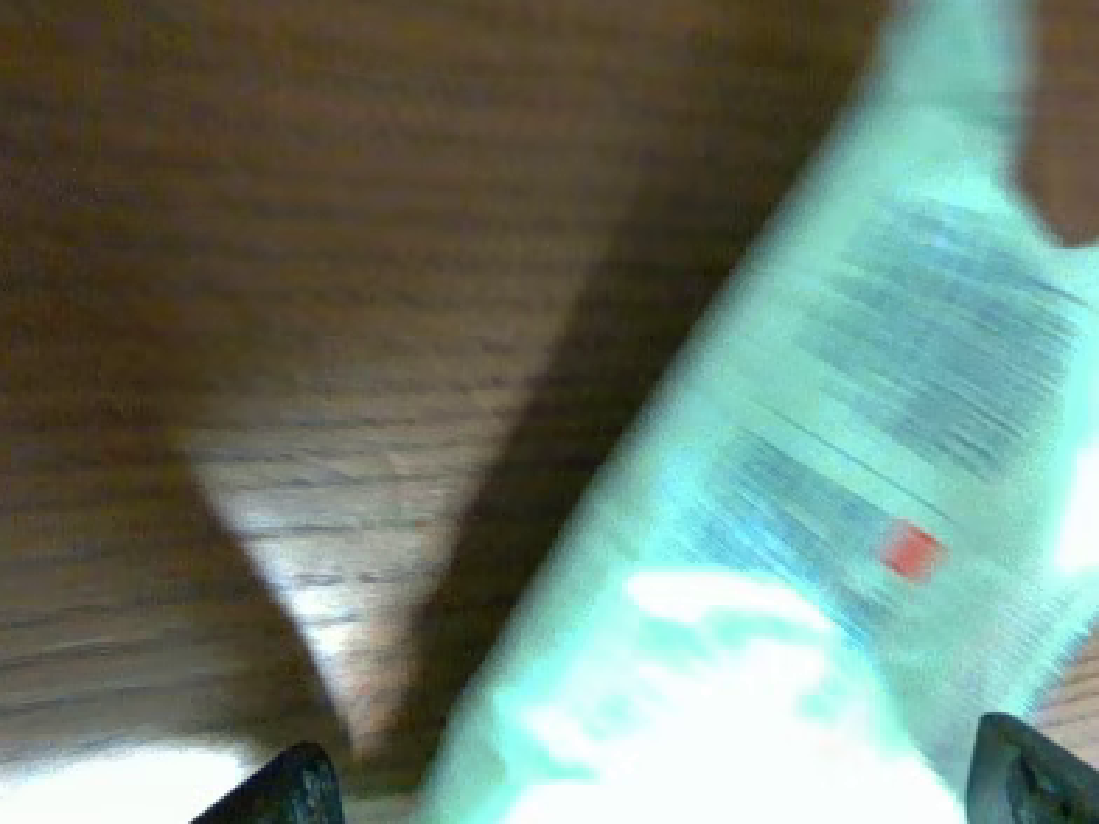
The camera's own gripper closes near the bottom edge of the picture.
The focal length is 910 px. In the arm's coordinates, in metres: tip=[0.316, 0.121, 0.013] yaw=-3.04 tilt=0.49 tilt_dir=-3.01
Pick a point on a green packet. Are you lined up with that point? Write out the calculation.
Green packet: pixel (867, 528)
Going straight down, the gripper lands at: (590, 757)
Gap right in the image ≈ 0.033 m
Gap up in the image ≈ 0.023 m
Image right, in the arm's axes = (cos(yaw), sin(yaw)) = (cos(-3.04), sin(-3.04)) = (-0.995, -0.101)
Image up, in the arm's axes = (-sin(yaw), cos(yaw)) = (0.101, -0.995)
Move = gap right × image right + gap up × image up = 0.033 × (-0.995, -0.101) + 0.023 × (0.101, -0.995) = (-0.031, -0.026) m
New position = tip + move = (0.316, 0.121) + (-0.031, -0.026) = (0.285, 0.095) m
Distance to move = √((-0.031)² + (-0.026)²) = 0.040 m
Lined up (within 0.02 m)? 0.040 ≥ 0.02, so no
